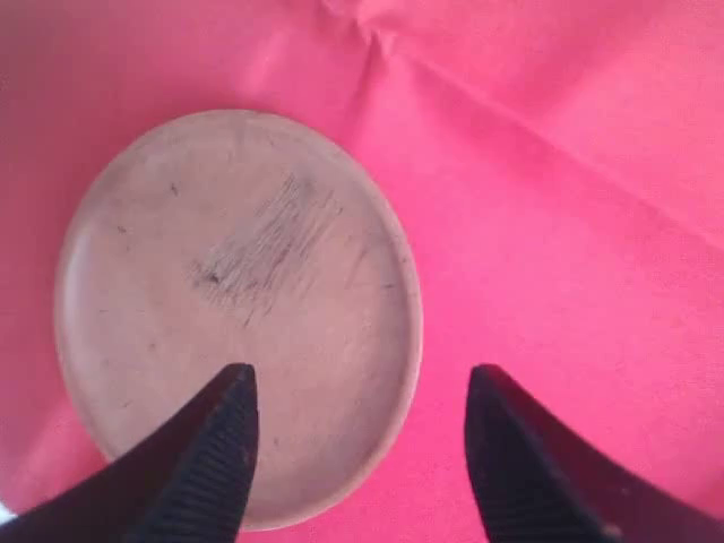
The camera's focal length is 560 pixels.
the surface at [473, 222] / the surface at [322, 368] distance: 75 millimetres
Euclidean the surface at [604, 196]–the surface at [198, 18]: 162 millimetres
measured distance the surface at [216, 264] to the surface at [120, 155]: 57 millimetres
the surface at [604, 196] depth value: 175 millimetres
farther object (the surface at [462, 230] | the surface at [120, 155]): The surface at [120, 155]
